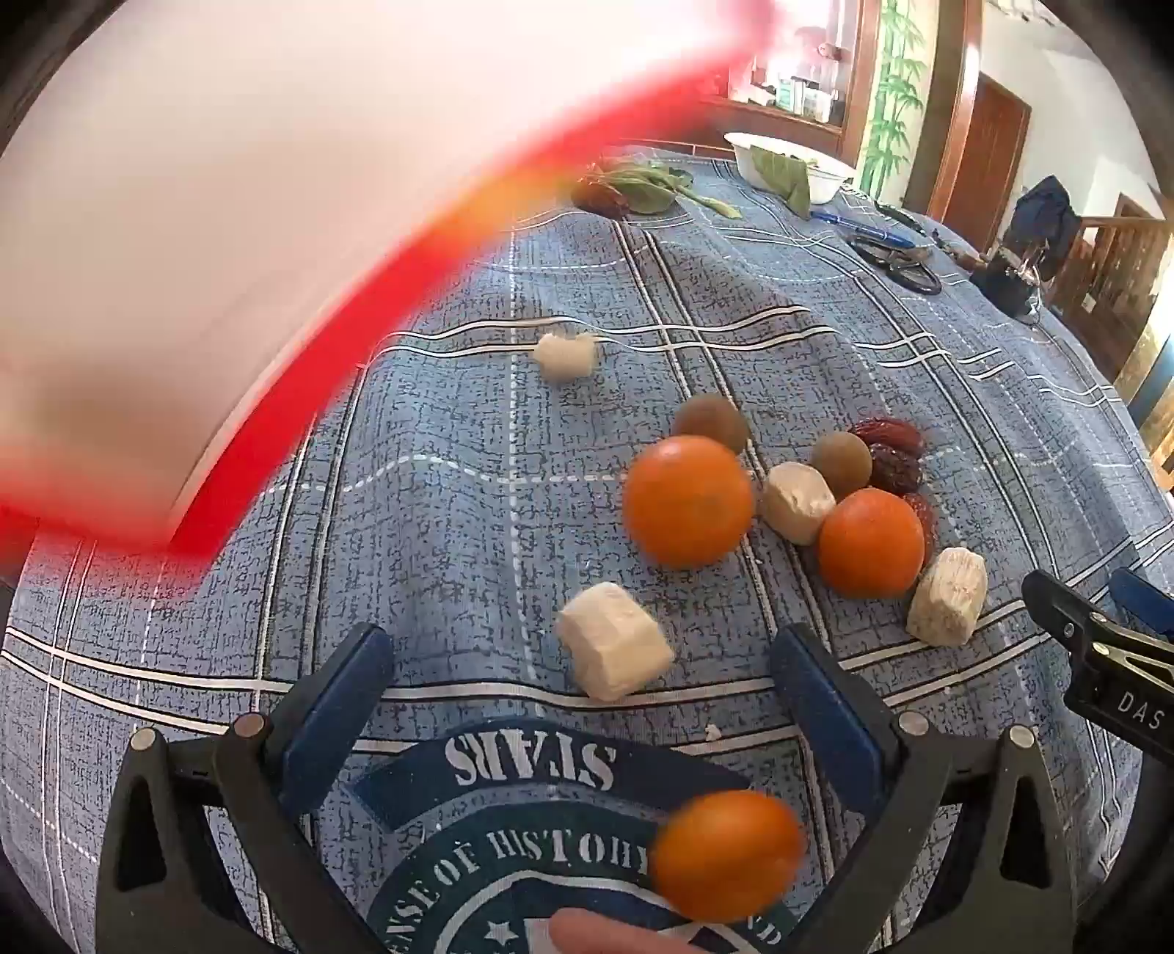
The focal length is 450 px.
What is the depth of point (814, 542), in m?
0.123
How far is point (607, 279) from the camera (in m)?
0.223
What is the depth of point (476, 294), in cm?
20.6
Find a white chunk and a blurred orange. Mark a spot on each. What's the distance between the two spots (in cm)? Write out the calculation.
White chunk: pixel (613, 650), depth ≈ 9.0 cm
Blurred orange: pixel (727, 856), depth ≈ 6.0 cm
Gap across the image ≈ 3.9 cm
Depth gap = 9.0 - 6.0 = 3.0 cm
Total distance = sqrt(gap across the image^2 + depth gap^2) = sqrt(3.9^2 + 3.0^2) = 4.9 cm
